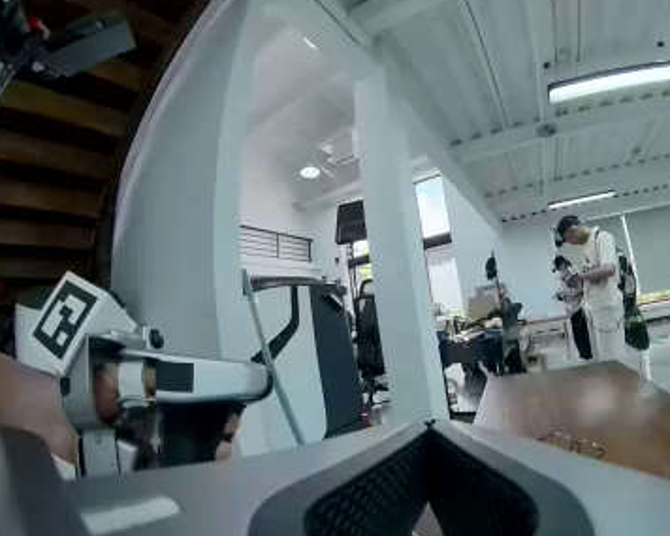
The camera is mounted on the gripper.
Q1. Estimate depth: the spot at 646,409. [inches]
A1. 15.2 in

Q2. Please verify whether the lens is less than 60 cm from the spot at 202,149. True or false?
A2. False

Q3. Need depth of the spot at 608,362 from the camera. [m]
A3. 0.795 m

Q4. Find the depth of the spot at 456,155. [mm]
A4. 2877 mm

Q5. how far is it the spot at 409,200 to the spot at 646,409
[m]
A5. 1.432 m

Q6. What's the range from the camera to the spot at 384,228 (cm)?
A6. 151.2 cm

